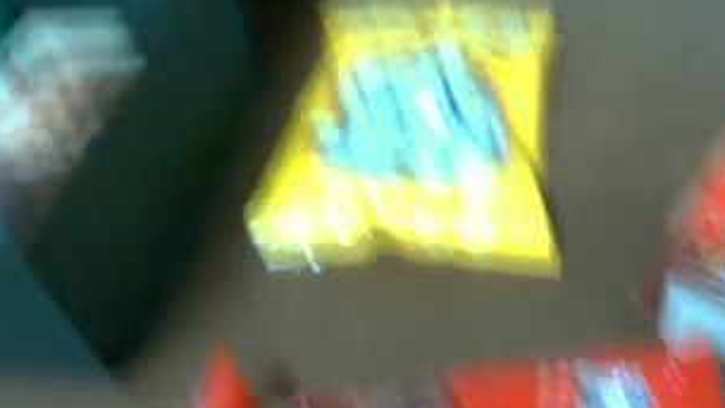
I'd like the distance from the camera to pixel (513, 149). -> Roughly 11.8 inches
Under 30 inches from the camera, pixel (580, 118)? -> Yes
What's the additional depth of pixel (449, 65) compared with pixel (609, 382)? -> Roughly 4.4 inches
